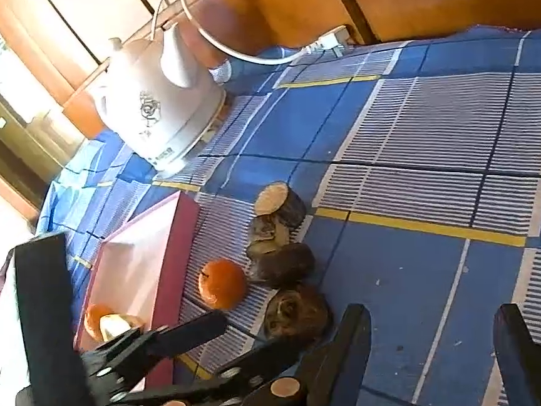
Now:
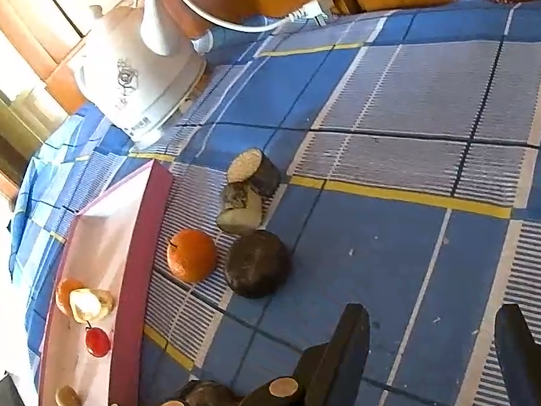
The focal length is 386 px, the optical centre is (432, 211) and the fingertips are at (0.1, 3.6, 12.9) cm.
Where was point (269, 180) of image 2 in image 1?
[295, 212]
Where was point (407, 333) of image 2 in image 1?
[430, 355]
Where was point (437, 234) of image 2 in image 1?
[457, 263]
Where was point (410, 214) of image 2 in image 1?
[430, 245]
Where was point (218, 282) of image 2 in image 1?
[249, 309]
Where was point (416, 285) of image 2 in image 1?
[438, 311]
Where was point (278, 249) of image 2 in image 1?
[307, 280]
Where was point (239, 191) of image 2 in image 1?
[267, 223]
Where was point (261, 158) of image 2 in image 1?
[287, 191]
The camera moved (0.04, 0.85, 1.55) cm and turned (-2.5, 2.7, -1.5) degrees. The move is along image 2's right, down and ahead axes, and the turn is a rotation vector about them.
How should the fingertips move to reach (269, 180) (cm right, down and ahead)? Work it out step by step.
Same point in image 1: (295, 212)
Lens distortion: too large to triangulate
Depth ≈ 26.8 cm
Right of the camera ≈ -12.1 cm
Down from the camera ≈ -2.3 cm
Offset = (right, down, depth) - fingertips = (-12.1, -2.3, 26.8) - (0.1, 3.6, 12.9) = (-12.2, -5.9, 13.9) cm
Is that point where the fingertips would close? no
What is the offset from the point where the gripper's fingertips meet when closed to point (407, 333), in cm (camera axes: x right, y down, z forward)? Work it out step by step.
Same point in image 1: (430, 355)
Lens distortion: small
Corrected for the turn = (430, 355) rotated by (2.5, -2.7, 1.5) degrees = (408, 336)
Parallax in y = 336 - 333 = 3 px, too small to triangulate
Depth ≈ 19.4 cm
Right of the camera ≈ -1.3 cm
Down from the camera ≈ 6.3 cm
Offset = (right, down, depth) - fingertips = (-1.3, 6.3, 19.4) - (0.1, 3.6, 12.9) = (-1.4, 2.7, 6.5) cm
Is that point where the fingertips would close? no
